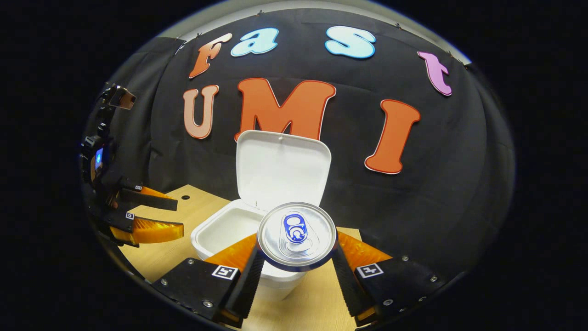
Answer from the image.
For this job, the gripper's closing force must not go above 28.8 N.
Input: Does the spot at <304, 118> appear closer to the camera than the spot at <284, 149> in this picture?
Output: No.
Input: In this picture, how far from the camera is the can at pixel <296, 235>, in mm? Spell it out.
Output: One hundred thirteen millimetres.
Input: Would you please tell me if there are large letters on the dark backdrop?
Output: Yes, there are large colourful letters on the dark backdrop.
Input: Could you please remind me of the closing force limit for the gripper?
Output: 28.8 N
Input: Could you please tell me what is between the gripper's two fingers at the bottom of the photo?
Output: A drink can with a silver top is between the gripper's fingers.
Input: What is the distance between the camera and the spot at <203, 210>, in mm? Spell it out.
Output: Six hundred nine millimetres.
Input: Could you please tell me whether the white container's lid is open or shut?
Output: The lid is open.
